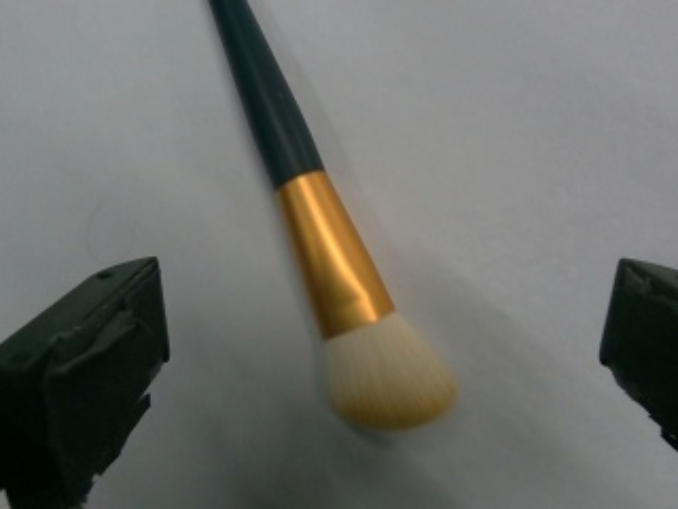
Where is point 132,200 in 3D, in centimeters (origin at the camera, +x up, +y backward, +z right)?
(1.8, -15.2, -6.9)

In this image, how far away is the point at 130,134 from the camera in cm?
15.4

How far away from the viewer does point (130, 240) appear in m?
0.15

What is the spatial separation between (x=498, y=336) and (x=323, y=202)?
0.223ft

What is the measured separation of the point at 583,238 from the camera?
0.468ft

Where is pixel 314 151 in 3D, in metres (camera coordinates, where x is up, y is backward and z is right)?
(0.031, -0.141, -0.007)

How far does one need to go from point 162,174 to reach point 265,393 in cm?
7.9

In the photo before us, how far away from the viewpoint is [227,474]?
0.14m

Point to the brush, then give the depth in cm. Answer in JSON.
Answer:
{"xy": [314, 200], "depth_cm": 13.3}

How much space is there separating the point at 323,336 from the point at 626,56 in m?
0.13

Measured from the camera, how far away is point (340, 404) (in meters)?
0.14

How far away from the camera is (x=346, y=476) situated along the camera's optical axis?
142 mm

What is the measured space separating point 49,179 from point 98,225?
0.02 meters

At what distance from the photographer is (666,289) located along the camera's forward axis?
7.5 cm

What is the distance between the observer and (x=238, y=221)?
0.15 metres
